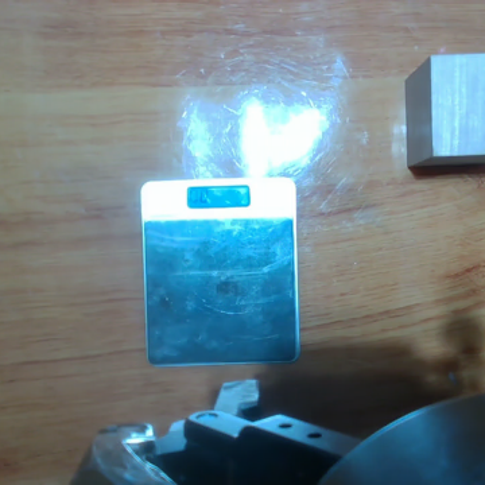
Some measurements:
Operator: Teleop here, how wide is the scale so I can set the jaws? A rough figure will do. Reply in plain English.
Robot: About 4 inches, judging by the image.
Operator: Measure how far the block at (x=468, y=109) and the scale at (x=221, y=271) are from each other. A rough figure will do. Reply in plain English.
Robot: I get 7 inches.
Operator: Depth reading at the block? A rough figure will do. Reply in plain English.
Robot: It's 14 inches away.
Operator: What's the distance to the scale from the camera position? A rough figure will do. Reply in plain English.
Robot: Roughly 16 inches.
